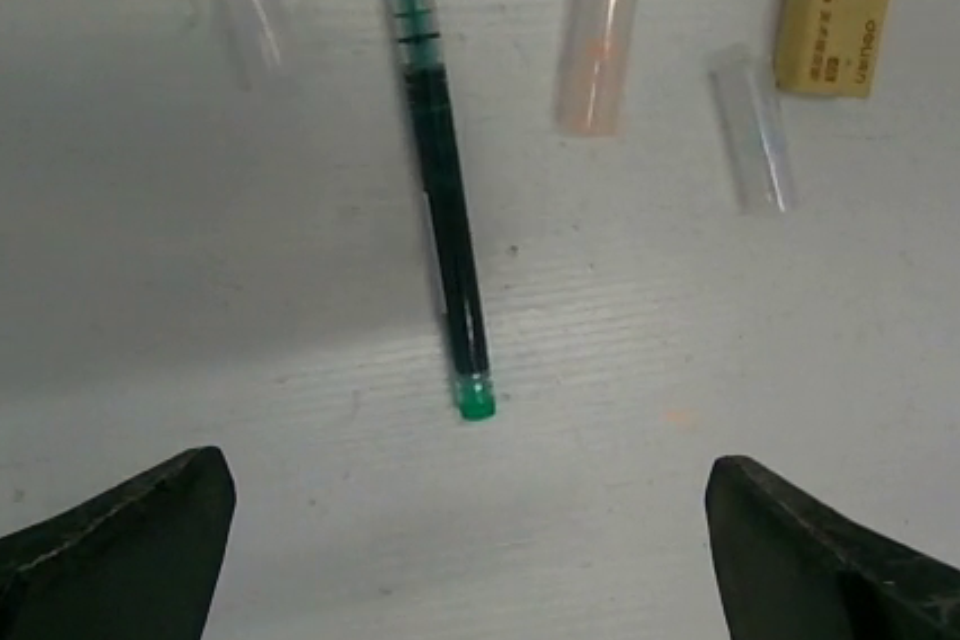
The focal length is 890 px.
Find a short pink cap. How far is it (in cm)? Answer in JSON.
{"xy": [600, 43], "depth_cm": 20.9}
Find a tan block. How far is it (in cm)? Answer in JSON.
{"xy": [834, 21], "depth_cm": 20.9}
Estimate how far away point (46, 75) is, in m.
0.18
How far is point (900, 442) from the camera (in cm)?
27.2
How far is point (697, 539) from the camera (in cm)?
26.5
